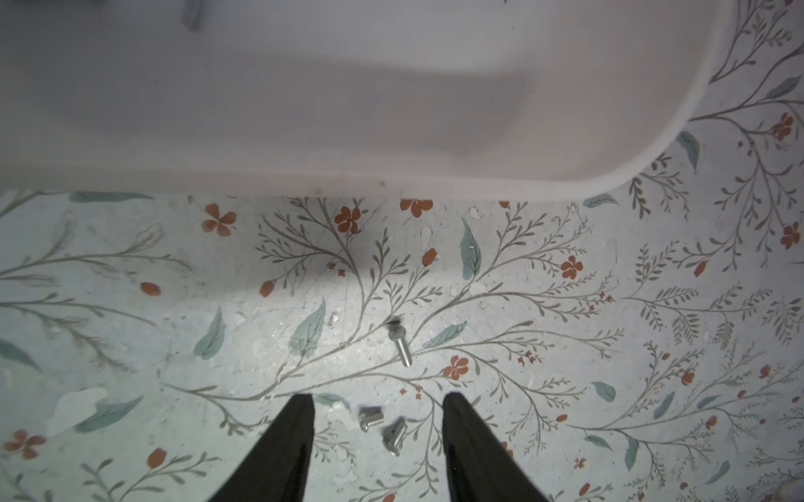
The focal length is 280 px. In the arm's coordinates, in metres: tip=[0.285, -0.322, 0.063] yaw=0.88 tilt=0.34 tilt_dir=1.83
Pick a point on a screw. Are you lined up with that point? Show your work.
Screw: pixel (392, 441)
Where the gripper would land: (363, 332)
Error right in the picture ≈ 0.015 m
Error up in the picture ≈ -0.063 m
Picture right, in the arm's axes = (cos(yaw), sin(yaw)) = (cos(0.88), sin(0.88)) = (0.637, 0.771)
Picture up, in the arm's axes = (-sin(yaw), cos(yaw)) = (-0.771, 0.637)
Move = error right × picture right + error up × picture up = 0.015 × (0.637, 0.771) + (-0.063) × (-0.771, 0.637) = (0.058, -0.029) m
Target = tip + move = (0.285, -0.322) + (0.058, -0.029) = (0.343, -0.351) m
Distance to move = √(0.058² + (-0.029)²) = 0.065 m
Lined up (within 0.02 m)? 0.065 ≥ 0.02, so no
